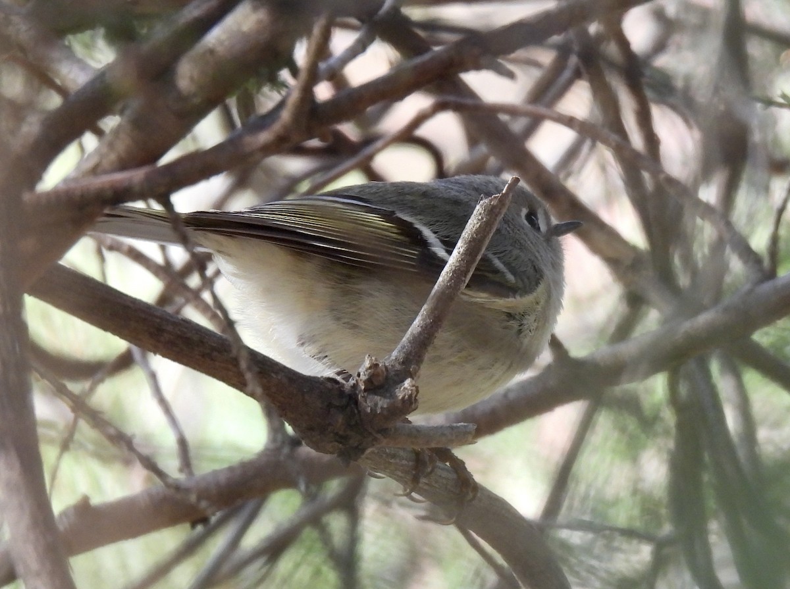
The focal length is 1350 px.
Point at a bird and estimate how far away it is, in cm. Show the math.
Position in the image: (382, 278)
Opposite edges: (97, 230), (559, 301)
Apparent size = sqrt((559 - 97)**2 + (301 - 230)**2) = 467 px
True size ~ 8.8 cm
Distance = focal length * true size / apparent size = 1350 * 8.8 / 467 = 25.4 cm
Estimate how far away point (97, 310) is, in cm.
17.4
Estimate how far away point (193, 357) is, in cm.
17.9
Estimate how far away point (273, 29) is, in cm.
24.5
